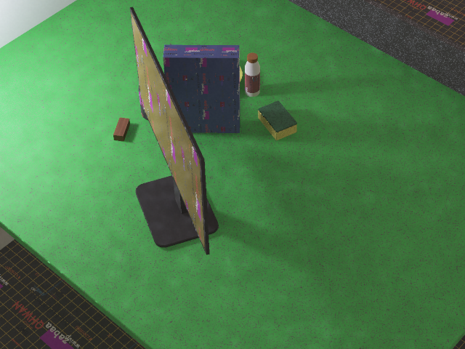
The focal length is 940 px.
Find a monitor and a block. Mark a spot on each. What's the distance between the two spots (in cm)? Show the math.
Monitor: at (178, 155), depth: about 217.0 cm
Block: at (121, 129), depth: about 260.9 cm
Offset across the image: about 20.0 cm
Depth offset = 260.9 - 217.0 = 43.9 cm
Straight-line distance = sqrt(offset across the image^2 + depth offset^2) = sqrt(20.0^2 + 43.9^2) = 48.2 cm
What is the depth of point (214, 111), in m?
2.562
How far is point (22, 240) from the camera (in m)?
2.388
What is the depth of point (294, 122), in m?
2.595
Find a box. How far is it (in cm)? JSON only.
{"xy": [205, 85], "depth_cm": 248.9}
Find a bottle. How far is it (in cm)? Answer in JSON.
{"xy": [252, 75], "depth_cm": 265.7}
